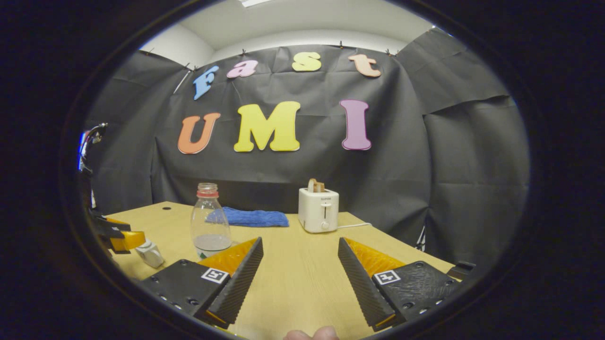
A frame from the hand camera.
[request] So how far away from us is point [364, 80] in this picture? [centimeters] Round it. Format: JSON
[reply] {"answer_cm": 68}
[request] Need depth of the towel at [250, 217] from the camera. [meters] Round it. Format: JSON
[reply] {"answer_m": 0.66}
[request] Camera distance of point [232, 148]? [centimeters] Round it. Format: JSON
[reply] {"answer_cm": 76}
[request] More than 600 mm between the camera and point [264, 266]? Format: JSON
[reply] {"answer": false}
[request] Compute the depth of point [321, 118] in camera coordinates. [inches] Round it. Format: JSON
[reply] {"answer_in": 29}
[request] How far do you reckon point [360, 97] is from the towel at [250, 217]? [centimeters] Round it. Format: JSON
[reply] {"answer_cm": 91}
